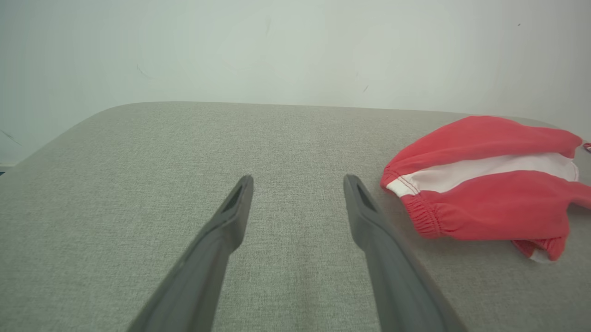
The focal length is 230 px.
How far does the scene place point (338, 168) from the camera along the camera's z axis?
27.2 cm

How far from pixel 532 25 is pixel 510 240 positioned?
0.720 meters

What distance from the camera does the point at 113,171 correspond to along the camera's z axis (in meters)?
0.254

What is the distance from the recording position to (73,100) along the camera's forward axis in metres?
0.586

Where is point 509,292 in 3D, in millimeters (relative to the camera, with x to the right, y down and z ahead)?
(178, 97, 179)

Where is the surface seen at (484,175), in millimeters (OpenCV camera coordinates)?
(182, -1, 212)

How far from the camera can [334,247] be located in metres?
0.196

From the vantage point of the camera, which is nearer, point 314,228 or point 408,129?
point 314,228

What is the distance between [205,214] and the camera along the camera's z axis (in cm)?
21.3

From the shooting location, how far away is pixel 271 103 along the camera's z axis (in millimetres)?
640

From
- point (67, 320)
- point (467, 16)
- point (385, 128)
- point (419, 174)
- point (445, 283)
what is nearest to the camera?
point (67, 320)

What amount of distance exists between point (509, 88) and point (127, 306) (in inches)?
39.08

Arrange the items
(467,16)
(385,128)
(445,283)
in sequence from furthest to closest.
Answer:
(467,16) → (385,128) → (445,283)

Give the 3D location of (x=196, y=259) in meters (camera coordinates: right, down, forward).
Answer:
(-0.030, 0.025, 0.068)

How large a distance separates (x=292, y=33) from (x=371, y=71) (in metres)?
0.236

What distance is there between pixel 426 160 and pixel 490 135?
101 millimetres

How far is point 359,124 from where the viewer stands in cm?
38.0

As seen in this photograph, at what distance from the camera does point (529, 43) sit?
0.583 metres

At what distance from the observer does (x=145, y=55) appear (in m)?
0.543

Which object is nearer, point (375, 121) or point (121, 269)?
point (121, 269)

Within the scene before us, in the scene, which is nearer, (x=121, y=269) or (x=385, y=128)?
(x=121, y=269)

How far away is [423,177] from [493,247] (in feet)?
0.315

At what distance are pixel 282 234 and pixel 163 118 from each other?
310 mm
